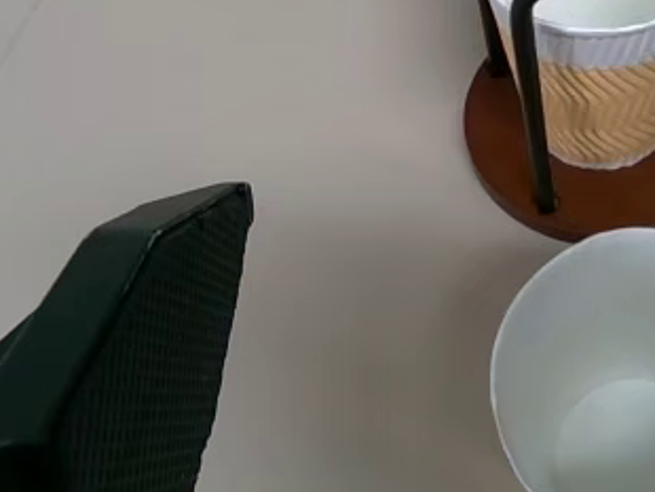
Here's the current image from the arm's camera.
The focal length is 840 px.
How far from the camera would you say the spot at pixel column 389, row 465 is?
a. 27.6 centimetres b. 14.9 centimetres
a. 27.6 centimetres
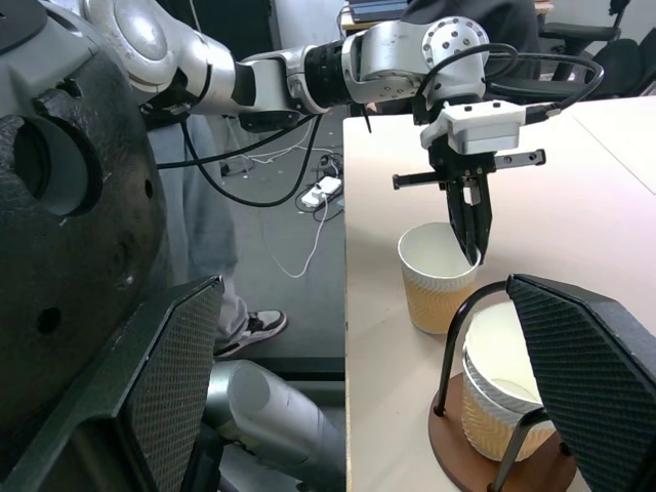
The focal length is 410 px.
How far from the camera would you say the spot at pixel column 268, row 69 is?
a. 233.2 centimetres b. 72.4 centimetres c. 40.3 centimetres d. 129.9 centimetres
c. 40.3 centimetres
